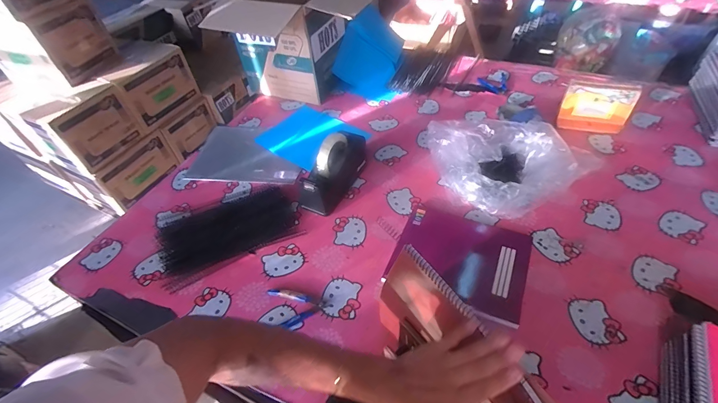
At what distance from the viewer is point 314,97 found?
1.13 metres

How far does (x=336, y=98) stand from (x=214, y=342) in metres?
0.93

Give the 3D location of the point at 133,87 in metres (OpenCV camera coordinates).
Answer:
(-1.203, -0.611, 1.879)

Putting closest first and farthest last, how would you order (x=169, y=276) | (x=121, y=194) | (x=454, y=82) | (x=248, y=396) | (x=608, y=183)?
(x=248, y=396), (x=169, y=276), (x=608, y=183), (x=454, y=82), (x=121, y=194)

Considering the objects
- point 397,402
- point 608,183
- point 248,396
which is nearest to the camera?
point 397,402

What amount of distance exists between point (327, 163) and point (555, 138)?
515mm

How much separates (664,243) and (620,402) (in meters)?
0.36

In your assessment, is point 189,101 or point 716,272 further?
point 189,101

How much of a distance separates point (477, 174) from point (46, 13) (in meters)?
2.07

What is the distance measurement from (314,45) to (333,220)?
55.1 centimetres

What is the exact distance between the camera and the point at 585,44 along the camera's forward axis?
204.3 cm

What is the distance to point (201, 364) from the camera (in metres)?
0.37

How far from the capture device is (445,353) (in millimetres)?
420

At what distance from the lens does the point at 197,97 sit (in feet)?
7.23

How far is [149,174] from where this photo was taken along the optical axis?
2.07 meters

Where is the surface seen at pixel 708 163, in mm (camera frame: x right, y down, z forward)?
(840, -91, 847)

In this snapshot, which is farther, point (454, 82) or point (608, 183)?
point (454, 82)

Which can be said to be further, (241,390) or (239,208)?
(239,208)

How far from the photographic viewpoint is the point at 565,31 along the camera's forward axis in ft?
7.24

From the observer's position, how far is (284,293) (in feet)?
2.24

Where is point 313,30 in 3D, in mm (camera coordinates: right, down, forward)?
(-130, -491, 1010)

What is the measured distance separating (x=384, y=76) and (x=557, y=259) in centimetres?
80.2

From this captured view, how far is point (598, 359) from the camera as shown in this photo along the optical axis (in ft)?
1.88
